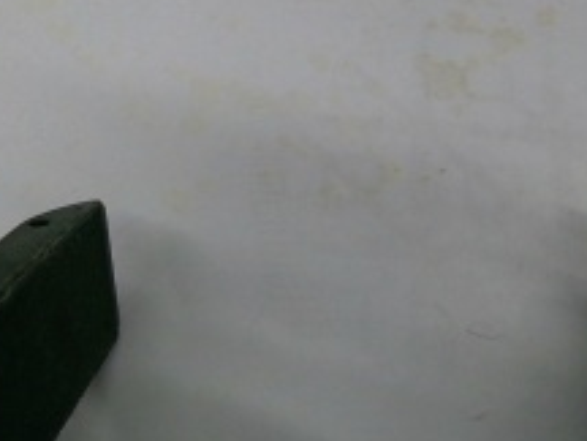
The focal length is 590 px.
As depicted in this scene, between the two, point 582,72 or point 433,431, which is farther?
point 582,72

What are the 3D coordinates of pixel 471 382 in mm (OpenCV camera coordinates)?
(30, 28, 100)

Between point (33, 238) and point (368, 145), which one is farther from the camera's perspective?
point (368, 145)

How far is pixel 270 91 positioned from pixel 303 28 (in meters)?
0.019

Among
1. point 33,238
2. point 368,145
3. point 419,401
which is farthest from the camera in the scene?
point 368,145

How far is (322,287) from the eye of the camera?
107 mm

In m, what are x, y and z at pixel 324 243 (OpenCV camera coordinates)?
(0.006, 0.004, 0.111)

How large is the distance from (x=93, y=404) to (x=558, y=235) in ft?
0.292

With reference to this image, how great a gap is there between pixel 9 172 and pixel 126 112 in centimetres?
2.5

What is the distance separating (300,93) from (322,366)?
0.057 metres

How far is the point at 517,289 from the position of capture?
10.7cm

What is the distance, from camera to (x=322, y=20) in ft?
0.441

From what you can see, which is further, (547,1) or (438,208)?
(547,1)

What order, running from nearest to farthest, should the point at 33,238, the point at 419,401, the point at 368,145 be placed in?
the point at 33,238 < the point at 419,401 < the point at 368,145

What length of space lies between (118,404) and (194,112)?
5.9 centimetres

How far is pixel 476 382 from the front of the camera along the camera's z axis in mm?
100

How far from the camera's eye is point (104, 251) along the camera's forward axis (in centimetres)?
8.9

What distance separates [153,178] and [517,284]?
7.2 centimetres

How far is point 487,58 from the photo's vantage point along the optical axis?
0.425 feet

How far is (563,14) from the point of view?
13.5 centimetres

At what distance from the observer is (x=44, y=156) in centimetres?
11.9

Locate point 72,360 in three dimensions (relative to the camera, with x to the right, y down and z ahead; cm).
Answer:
(-2.9, 1.8, 7.9)

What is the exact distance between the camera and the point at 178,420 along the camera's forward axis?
98mm
